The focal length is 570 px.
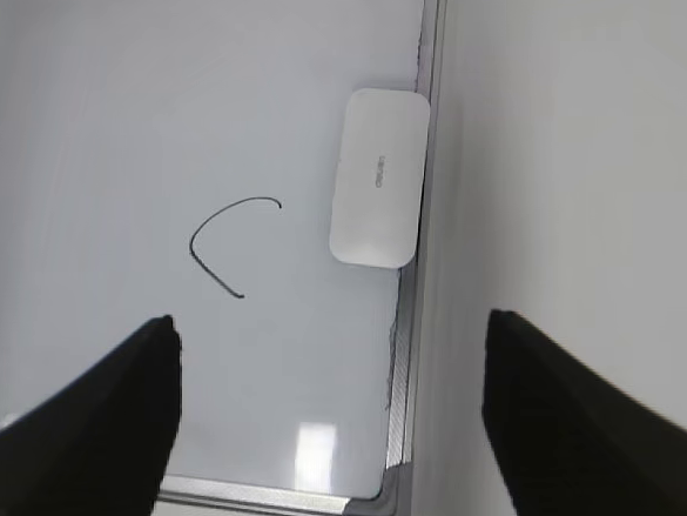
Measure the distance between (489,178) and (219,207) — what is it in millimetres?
202

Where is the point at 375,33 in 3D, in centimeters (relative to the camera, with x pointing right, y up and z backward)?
(2.5, 17.8, -45.2)

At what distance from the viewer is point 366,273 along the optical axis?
0.427 m

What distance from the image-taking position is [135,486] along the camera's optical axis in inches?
3.85

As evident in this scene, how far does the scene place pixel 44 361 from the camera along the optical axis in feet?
1.424

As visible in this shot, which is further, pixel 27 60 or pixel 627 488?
pixel 27 60

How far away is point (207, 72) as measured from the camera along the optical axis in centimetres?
45.6

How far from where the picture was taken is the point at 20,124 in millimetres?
462

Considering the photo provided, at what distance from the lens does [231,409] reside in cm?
41.9

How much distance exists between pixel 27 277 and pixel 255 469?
22.7cm

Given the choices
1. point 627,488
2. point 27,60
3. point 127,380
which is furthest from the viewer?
point 27,60

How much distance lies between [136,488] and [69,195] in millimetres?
405

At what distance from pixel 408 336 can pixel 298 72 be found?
0.729 ft

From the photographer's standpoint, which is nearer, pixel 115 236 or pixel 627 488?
pixel 627 488

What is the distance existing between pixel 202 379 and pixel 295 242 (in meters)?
0.120

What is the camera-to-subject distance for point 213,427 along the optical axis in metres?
0.418

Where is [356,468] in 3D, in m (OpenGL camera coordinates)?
(0.009, -0.144, -0.406)

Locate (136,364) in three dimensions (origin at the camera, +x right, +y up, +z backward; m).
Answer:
(-0.034, -0.018, -0.096)

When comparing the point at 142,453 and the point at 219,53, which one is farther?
the point at 219,53

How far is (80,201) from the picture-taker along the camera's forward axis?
1.472 feet

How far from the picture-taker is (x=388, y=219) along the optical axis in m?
0.429

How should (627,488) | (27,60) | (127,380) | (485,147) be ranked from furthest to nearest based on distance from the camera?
(27,60) > (485,147) > (127,380) > (627,488)

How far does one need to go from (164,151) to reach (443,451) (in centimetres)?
30.5
